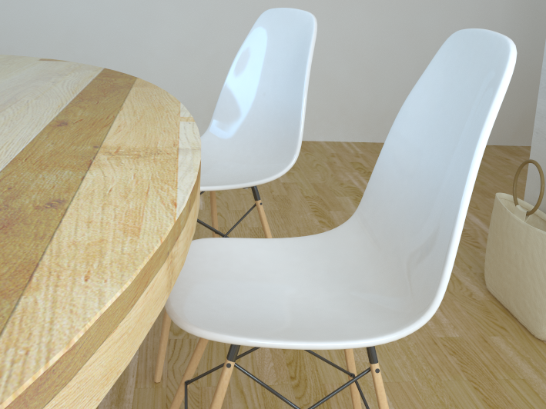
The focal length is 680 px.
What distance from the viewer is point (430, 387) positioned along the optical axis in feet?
5.74

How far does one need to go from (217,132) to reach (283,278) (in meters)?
0.93

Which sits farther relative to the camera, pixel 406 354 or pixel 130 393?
pixel 406 354

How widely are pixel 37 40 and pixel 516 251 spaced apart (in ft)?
10.3

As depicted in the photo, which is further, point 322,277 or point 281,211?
point 281,211

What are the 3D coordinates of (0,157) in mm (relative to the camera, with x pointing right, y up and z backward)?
(-333, 58, -830)

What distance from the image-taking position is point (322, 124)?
4445mm

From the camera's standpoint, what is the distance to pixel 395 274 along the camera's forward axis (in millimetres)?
1152

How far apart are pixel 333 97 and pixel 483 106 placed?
346 centimetres

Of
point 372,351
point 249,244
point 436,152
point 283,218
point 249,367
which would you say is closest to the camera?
point 372,351

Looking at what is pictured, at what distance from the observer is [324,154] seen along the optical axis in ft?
13.5

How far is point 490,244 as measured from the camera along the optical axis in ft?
7.44

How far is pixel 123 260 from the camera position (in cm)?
55

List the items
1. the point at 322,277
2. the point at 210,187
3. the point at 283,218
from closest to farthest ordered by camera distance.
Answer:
the point at 322,277
the point at 210,187
the point at 283,218

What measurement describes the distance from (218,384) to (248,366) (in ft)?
2.47

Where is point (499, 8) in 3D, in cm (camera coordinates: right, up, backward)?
(148, 128, -435)

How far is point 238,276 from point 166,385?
611 millimetres

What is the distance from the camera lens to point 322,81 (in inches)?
172

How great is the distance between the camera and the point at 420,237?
1.11 m

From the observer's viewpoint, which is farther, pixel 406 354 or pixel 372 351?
pixel 406 354

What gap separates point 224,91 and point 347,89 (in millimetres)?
2468

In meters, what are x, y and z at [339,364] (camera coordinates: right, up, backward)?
(0.17, -0.42, -1.83)

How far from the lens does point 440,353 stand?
1910 mm
